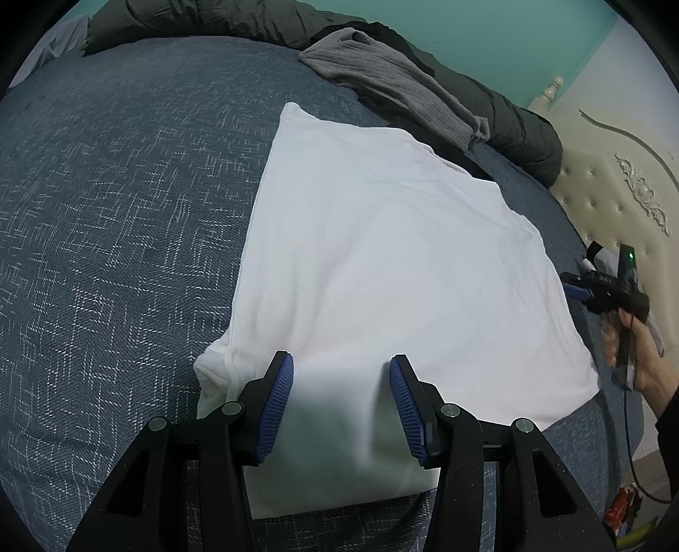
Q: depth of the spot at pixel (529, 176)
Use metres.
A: 0.755m.
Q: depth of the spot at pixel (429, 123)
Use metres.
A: 0.430m.
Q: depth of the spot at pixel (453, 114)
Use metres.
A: 0.437m.
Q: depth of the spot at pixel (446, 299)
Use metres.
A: 0.166m.
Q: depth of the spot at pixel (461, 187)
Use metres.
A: 0.280m.
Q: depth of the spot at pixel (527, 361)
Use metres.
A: 0.184m.
